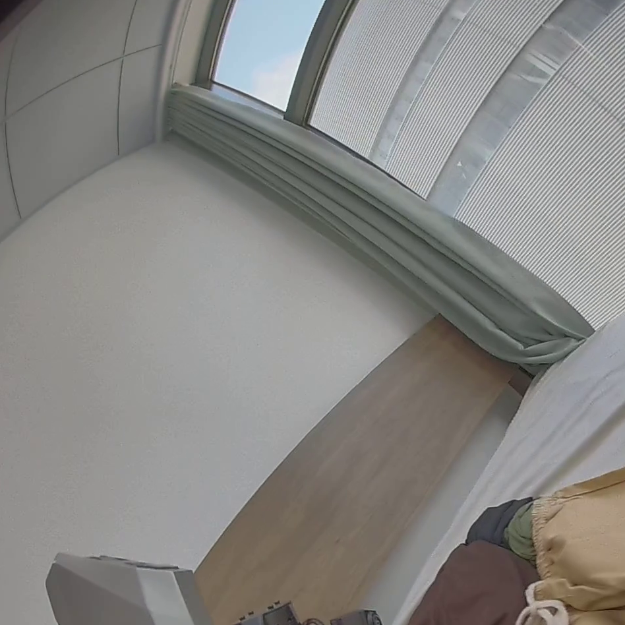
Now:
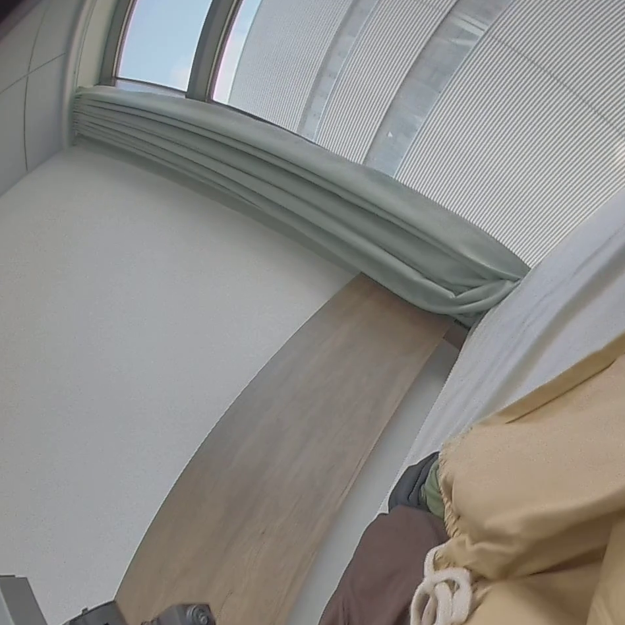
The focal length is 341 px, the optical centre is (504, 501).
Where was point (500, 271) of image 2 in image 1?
[566, 329]
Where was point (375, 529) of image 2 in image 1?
[458, 557]
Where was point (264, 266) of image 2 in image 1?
[352, 297]
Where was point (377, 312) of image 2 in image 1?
[452, 353]
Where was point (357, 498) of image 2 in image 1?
[422, 520]
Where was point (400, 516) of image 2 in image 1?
[483, 549]
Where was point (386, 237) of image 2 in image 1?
[467, 287]
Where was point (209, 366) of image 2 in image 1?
[299, 384]
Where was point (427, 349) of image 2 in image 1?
[494, 392]
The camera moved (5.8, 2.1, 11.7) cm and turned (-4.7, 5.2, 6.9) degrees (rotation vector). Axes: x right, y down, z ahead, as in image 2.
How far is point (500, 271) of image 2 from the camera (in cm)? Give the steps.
In image 1: (566, 329)
Lens distortion: too large to triangulate
Depth ≈ 100.1 cm
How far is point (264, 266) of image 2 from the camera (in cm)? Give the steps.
In image 1: (352, 297)
Lens distortion: too large to triangulate
Depth ≈ 86.8 cm
